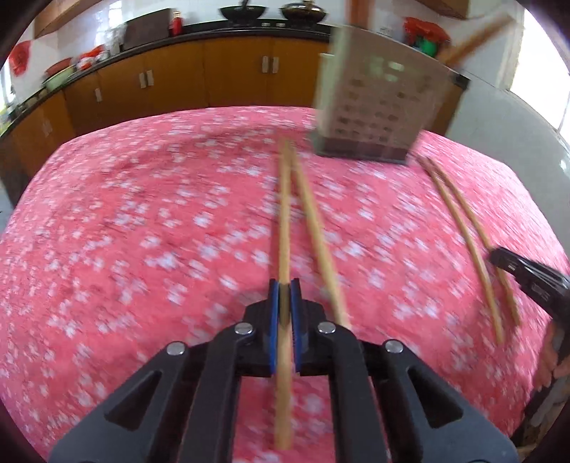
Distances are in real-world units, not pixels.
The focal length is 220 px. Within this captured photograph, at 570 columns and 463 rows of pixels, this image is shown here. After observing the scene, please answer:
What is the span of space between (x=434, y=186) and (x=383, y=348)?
0.237 metres

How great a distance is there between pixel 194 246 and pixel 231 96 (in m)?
1.317

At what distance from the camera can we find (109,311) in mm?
102

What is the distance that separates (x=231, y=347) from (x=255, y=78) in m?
1.372

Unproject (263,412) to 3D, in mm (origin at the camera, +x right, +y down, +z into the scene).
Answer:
(-11, 93, 84)

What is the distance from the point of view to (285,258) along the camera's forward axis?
14.0cm

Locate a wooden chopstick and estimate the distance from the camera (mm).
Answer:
(284, 227), 155 mm

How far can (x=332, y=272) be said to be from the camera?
13.6 centimetres

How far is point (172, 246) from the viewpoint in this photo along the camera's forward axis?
139mm

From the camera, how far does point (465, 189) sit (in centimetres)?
23.4

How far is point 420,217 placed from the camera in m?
0.180

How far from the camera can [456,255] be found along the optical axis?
6.19 inches

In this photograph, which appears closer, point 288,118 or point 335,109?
point 335,109

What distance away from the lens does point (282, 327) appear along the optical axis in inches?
4.42

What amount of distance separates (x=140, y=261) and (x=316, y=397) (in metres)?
0.140

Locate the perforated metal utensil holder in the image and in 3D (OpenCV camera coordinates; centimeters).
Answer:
(377, 107), at (9.3, -12.4, 17.7)

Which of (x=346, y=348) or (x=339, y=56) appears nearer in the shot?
(x=346, y=348)

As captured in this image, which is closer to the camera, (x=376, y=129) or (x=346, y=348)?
(x=346, y=348)

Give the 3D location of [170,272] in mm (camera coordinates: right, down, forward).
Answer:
(-73, 26, 127)

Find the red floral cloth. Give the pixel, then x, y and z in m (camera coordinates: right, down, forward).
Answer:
(142, 231), at (-0.108, -0.001, 0.143)
